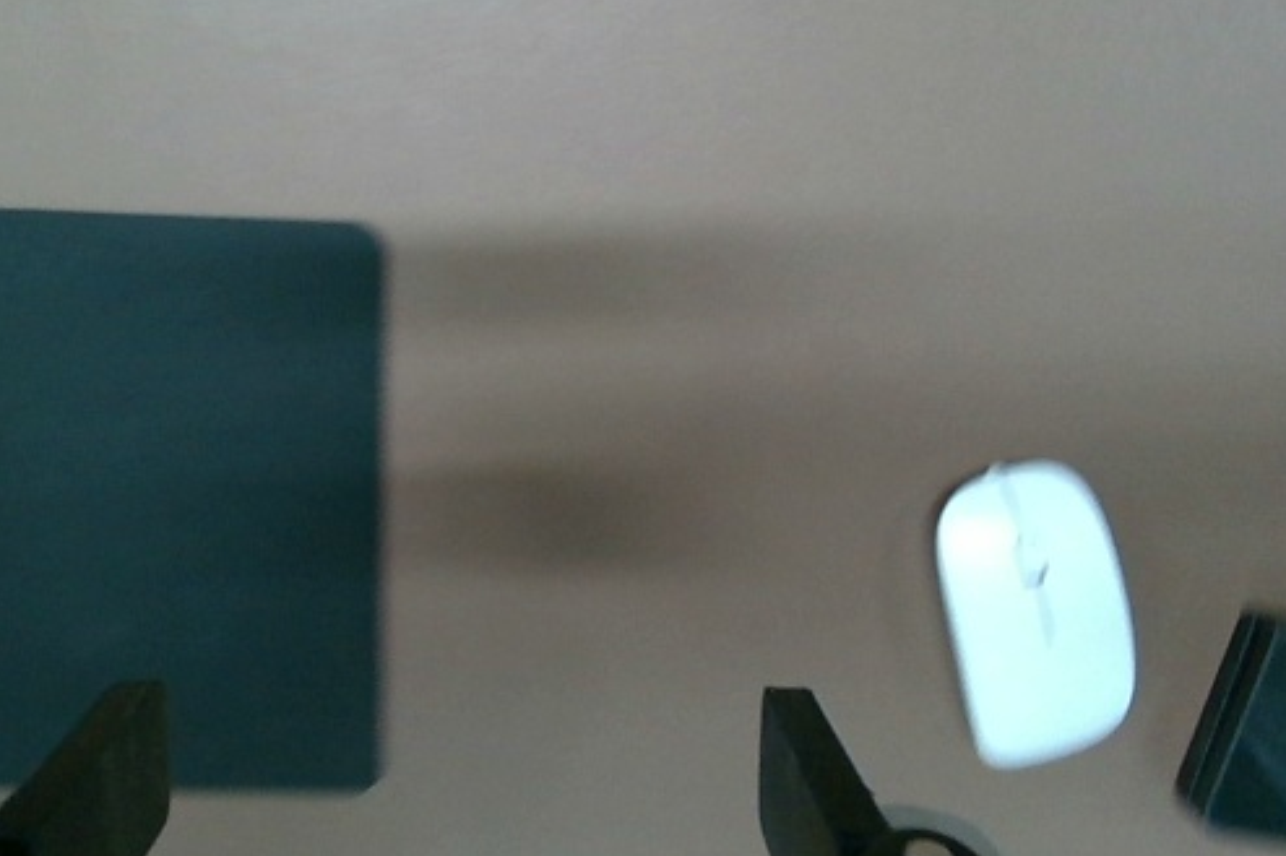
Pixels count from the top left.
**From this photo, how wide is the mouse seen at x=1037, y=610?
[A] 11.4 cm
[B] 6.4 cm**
[B]

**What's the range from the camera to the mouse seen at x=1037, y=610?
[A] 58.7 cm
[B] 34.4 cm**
[B]

